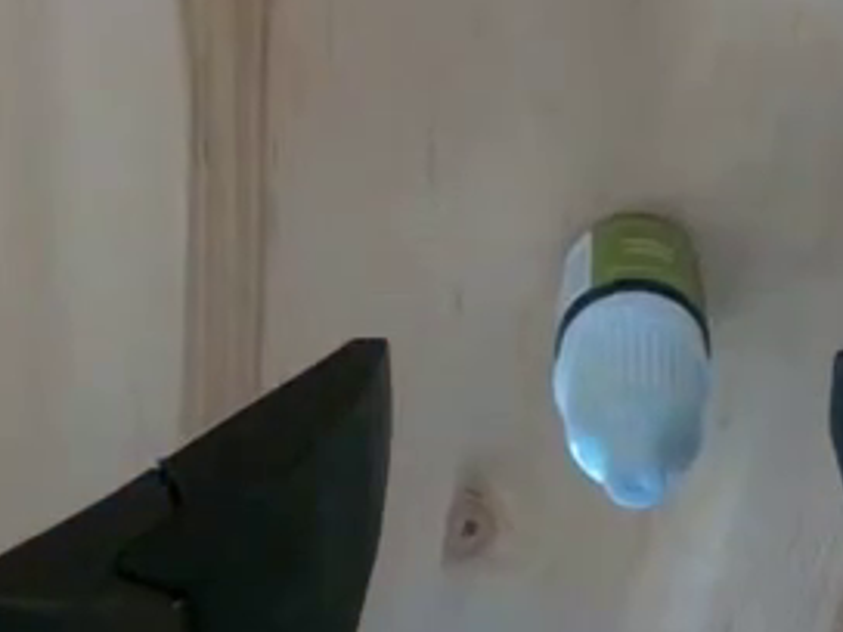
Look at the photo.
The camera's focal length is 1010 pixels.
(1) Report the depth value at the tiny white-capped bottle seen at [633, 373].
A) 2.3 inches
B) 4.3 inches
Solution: B) 4.3 inches
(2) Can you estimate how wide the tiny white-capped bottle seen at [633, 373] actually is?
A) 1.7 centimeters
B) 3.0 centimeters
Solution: A) 1.7 centimeters
